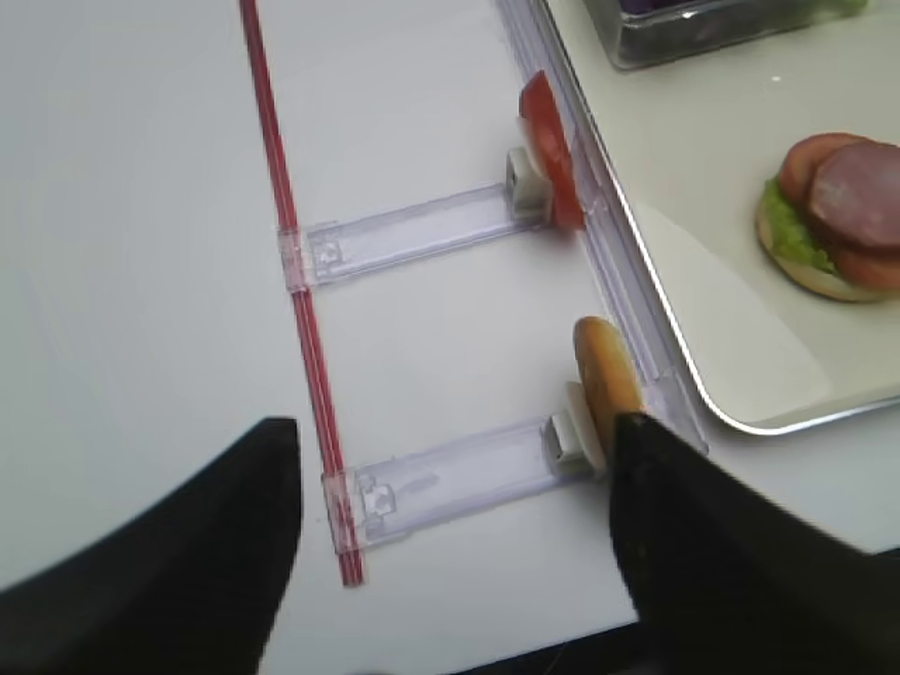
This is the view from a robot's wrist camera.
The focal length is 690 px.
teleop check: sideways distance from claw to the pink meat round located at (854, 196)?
right 20.1 cm
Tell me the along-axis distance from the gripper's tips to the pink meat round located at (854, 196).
23.6 cm
